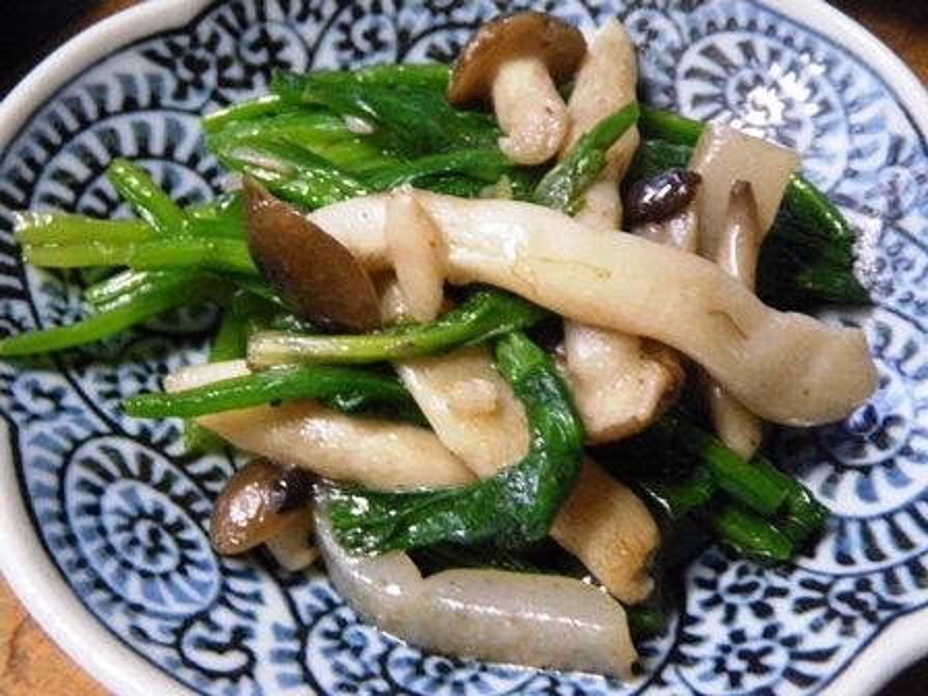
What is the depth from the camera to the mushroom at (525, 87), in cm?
25.2
